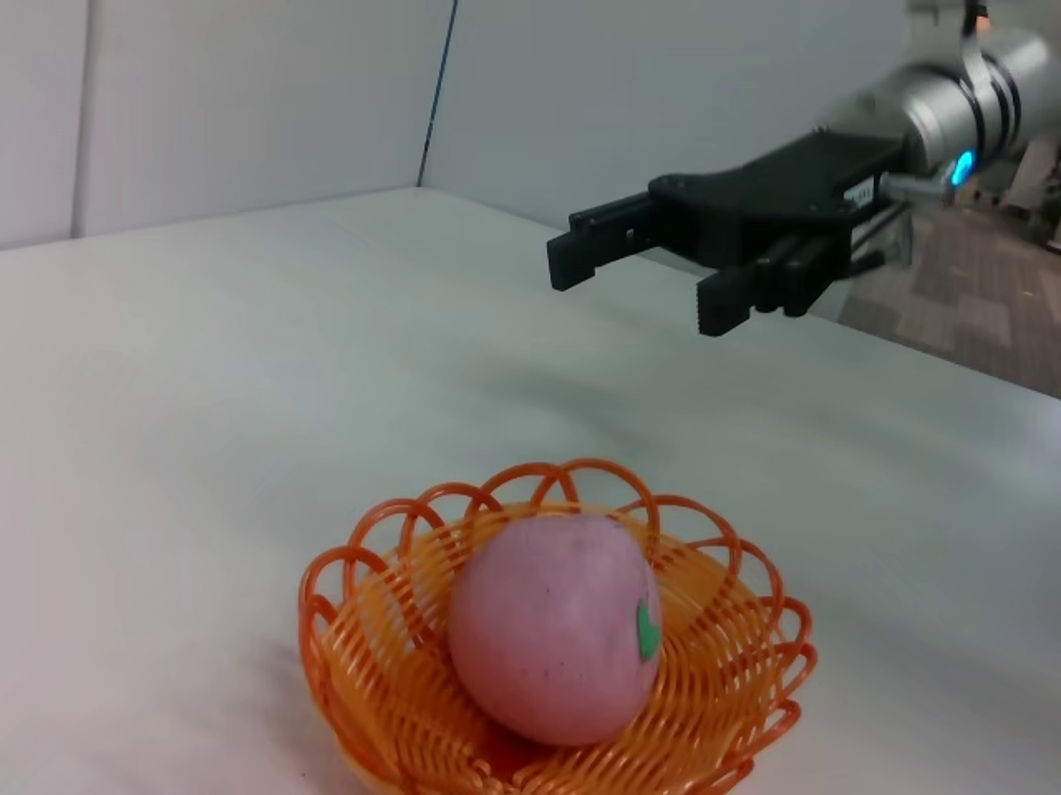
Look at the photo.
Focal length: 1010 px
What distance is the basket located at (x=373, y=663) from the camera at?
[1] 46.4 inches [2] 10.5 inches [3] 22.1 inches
2
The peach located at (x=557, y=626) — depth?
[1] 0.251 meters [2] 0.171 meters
1
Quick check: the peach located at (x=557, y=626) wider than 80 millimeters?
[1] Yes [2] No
2
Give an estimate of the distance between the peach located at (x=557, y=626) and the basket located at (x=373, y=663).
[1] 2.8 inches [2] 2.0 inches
2
